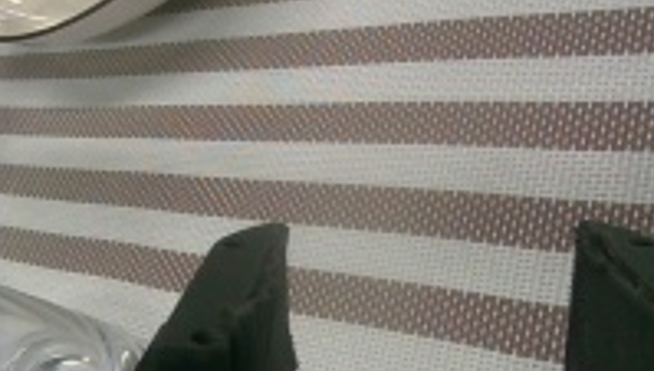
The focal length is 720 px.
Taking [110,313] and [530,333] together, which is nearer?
[530,333]

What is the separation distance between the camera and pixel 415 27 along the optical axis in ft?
0.613

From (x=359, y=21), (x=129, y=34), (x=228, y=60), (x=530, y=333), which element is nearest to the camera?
(x=530, y=333)

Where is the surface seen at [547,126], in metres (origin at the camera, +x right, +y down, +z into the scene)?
(0.049, -0.013, 0.157)

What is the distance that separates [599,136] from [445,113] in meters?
0.038

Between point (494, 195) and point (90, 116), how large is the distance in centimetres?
15.1

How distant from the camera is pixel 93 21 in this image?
214 millimetres

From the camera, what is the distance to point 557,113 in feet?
0.515

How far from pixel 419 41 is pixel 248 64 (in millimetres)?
56

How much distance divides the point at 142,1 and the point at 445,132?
0.328ft

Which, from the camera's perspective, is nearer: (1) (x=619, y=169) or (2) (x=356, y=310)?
(1) (x=619, y=169)

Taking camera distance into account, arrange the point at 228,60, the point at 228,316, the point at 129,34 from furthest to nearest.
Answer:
the point at 129,34 > the point at 228,60 > the point at 228,316

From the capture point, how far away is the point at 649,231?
0.450 ft

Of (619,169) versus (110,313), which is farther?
(110,313)

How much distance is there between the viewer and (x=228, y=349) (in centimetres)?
7.1

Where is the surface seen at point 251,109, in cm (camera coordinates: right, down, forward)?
(-2.1, -2.1, 20.9)

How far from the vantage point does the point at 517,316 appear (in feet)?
0.476

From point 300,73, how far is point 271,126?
17mm

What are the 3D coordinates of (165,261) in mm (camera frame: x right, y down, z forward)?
(-46, 22, 206)

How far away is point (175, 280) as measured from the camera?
201mm

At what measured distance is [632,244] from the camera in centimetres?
8.9

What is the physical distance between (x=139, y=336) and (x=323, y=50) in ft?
0.311

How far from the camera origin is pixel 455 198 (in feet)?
0.534
